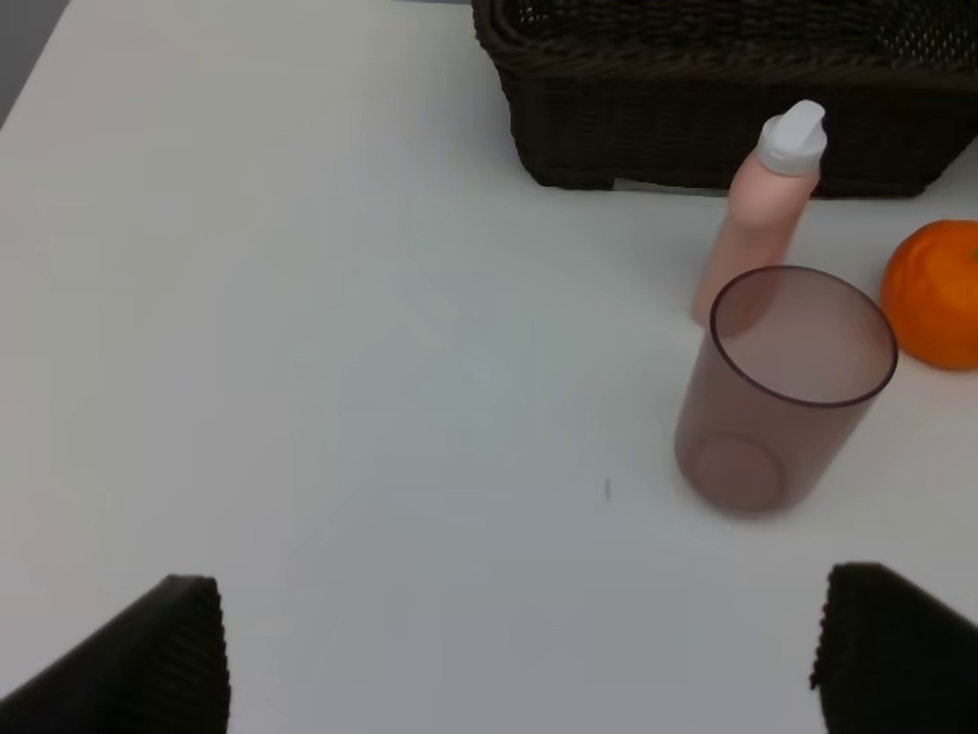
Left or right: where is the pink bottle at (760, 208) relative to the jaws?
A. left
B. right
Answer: B
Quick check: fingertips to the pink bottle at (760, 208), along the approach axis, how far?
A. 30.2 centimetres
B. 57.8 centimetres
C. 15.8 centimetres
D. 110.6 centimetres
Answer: A
